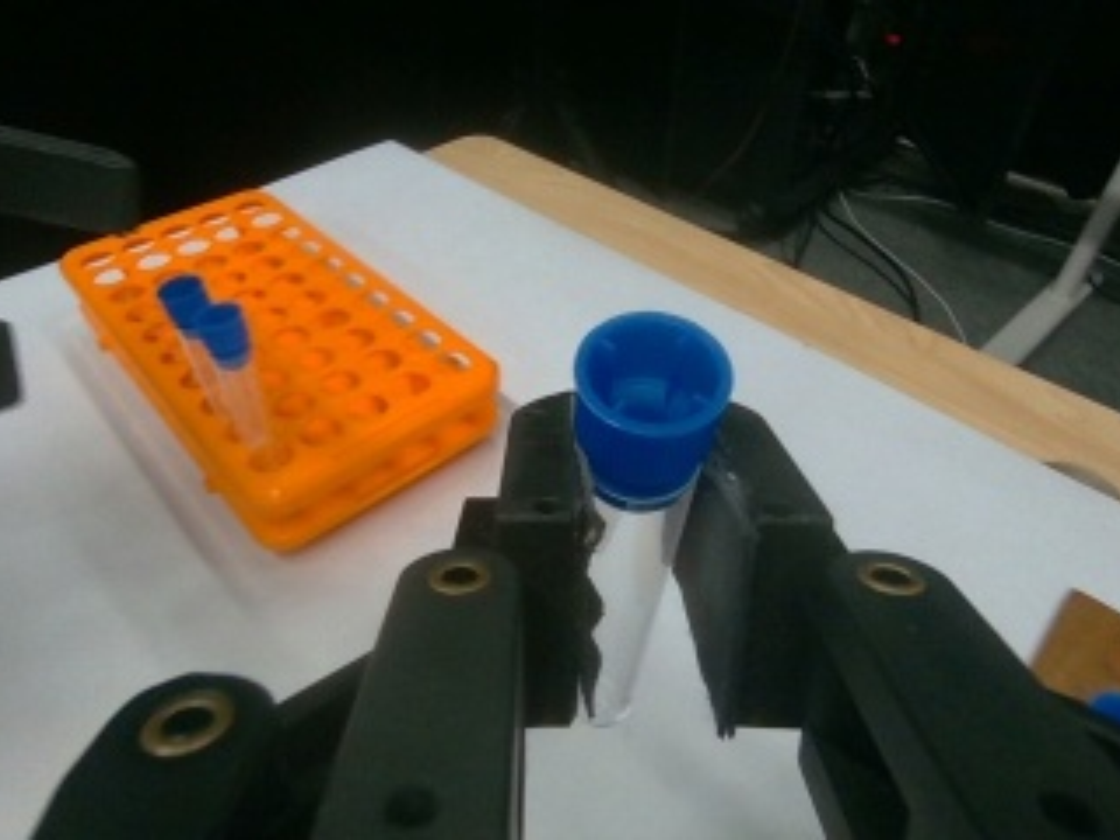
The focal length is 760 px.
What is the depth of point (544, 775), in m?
0.260
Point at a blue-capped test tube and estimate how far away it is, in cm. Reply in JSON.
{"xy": [218, 323], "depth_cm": 25.2}
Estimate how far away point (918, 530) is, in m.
0.339
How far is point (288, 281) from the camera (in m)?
0.405
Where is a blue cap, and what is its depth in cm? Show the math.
Location: (652, 358)
Endpoints: (652, 313), (652, 505)
Span in the image = 505 - 313 = 192 px
Real span ≈ 2.1 cm
Depth = focal length · real span / span in the image = 760 · 2.1 / 192 = 8.3 cm
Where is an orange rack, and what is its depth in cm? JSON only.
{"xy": [379, 383], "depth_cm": 33.8}
